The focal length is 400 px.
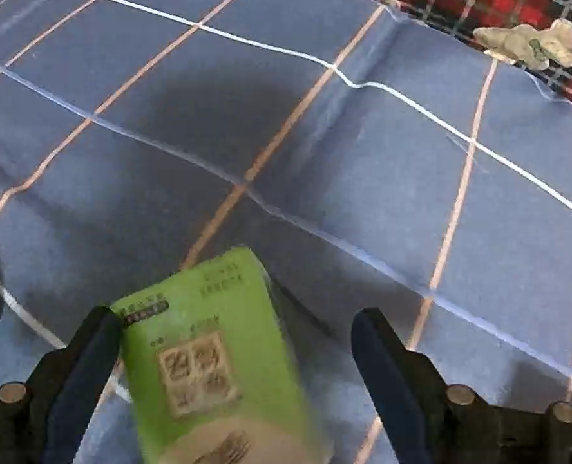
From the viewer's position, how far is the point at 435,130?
0.192 meters

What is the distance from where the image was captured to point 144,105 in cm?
17.9

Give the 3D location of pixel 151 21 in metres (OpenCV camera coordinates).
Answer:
(-0.082, -0.133, 0.213)

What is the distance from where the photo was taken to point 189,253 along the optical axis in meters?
0.144

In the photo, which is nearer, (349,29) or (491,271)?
(491,271)

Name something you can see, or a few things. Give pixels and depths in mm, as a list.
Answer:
- green tissue pack (223, 378): 97 mm

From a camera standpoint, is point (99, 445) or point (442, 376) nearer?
point (99, 445)

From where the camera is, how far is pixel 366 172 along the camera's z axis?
174mm

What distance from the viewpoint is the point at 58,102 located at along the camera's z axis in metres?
0.177

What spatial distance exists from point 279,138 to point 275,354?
10.5cm

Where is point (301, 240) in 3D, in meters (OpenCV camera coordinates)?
(0.006, 0.003, 0.155)

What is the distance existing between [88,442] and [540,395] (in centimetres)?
18.1

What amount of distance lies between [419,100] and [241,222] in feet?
0.401

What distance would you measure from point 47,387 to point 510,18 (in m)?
0.292

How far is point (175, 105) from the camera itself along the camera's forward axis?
0.592 feet

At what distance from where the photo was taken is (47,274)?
13.3cm

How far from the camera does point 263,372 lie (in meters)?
0.099

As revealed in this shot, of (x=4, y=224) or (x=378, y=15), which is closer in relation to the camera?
(x=4, y=224)
